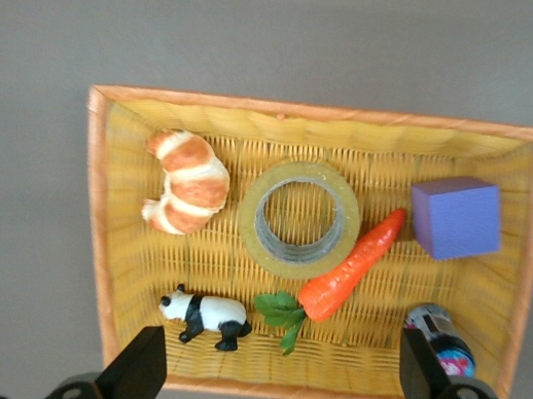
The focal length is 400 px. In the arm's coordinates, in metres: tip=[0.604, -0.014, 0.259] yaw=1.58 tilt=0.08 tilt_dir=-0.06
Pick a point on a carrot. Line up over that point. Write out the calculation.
Carrot: pixel (352, 264)
Where the gripper would land: (299, 219)
Offset right in the image ≈ 0.053 m
Offset up in the image ≈ -0.039 m
Image right, in the arm's axes = (cos(yaw), sin(yaw)) = (cos(1.58), sin(1.58)) = (-0.009, 1.000)
Image up, in the arm's axes = (-sin(yaw), cos(yaw)) = (-1.000, -0.009)
Move = offset right · image right + offset up · image up = 0.053 · (-0.009, 1.000) + (-0.039) · (-1.000, -0.009) = (0.039, 0.053) m
Target = tip + move = (0.604, -0.014) + (0.039, 0.053) = (0.643, 0.039) m
Length of the move = √(0.039² + 0.053²) = 0.066 m
Lined up before the move (within 0.02 m)? 0.066 ≥ 0.02, so no
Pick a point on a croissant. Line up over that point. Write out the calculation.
Croissant: pixel (187, 183)
Where the gripper would land: (299, 219)
Offset right in the image ≈ -0.097 m
Offset up in the image ≈ 0.047 m
Image right, in the arm's axes = (cos(yaw), sin(yaw)) = (cos(1.58), sin(1.58)) = (-0.009, 1.000)
Image up, in the arm's axes = (-sin(yaw), cos(yaw)) = (-1.000, -0.009)
Move = offset right · image right + offset up · image up = -0.097 · (-0.009, 1.000) + 0.047 · (-1.000, -0.009) = (-0.046, -0.097) m
Target = tip + move = (0.604, -0.014) + (-0.046, -0.097) = (0.558, -0.111) m
Length of the move = √((-0.046)² + (-0.097)²) = 0.107 m
Lined up before the move (within 0.02 m)? 0.107 ≥ 0.02, so no
